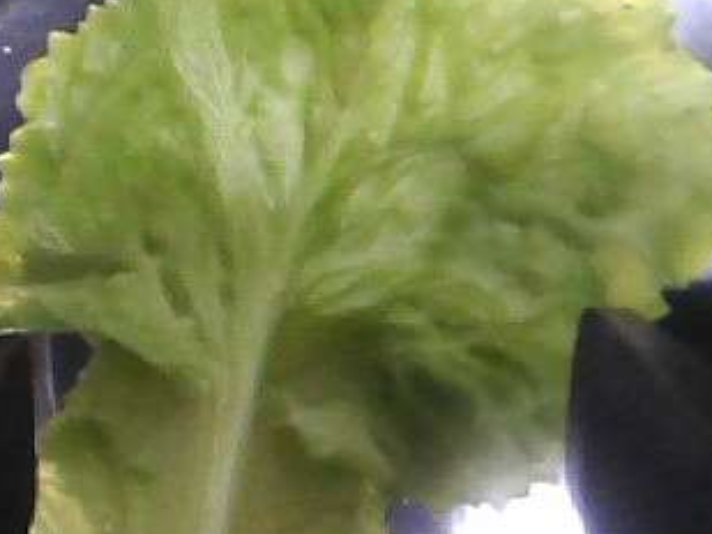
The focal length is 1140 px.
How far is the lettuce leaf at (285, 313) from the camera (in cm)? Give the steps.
Real size ≈ 7.7 cm
Endpoints: (23, 117), (521, 490)
Size in pixels = √((521 - 23)² + (490 - 117)²) = 622 px
Distance from the camera = focal length × real size / size in pixels = 1140 × 7.7 / 622 = 14.1 cm
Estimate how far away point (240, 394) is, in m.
0.128
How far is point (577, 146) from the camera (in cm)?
13.1
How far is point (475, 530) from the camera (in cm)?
16.1
